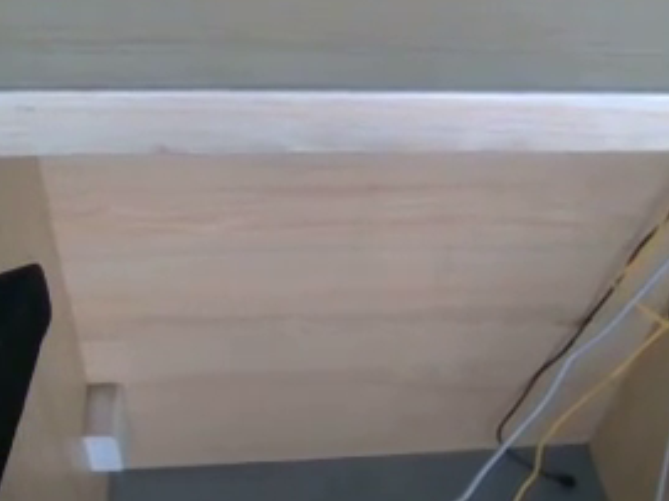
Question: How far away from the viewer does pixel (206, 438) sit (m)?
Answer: Its depth is about 1.137 metres.

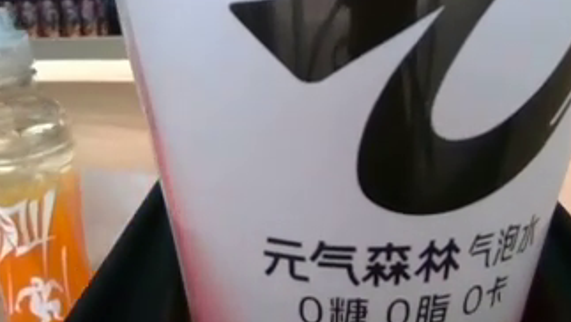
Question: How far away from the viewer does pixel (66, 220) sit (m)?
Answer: Its depth is about 0.357 metres.

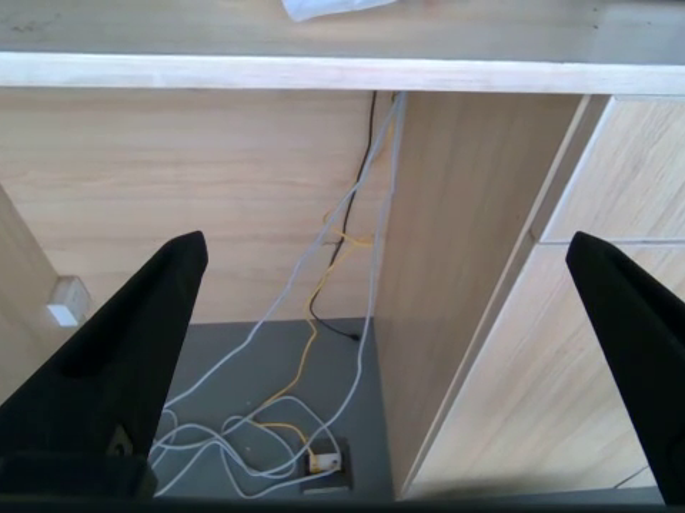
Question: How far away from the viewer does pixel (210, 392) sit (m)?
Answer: Its depth is about 1.148 metres.

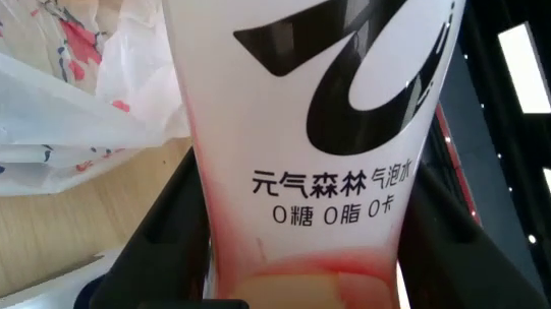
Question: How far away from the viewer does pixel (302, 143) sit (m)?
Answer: Its depth is about 0.062 metres.

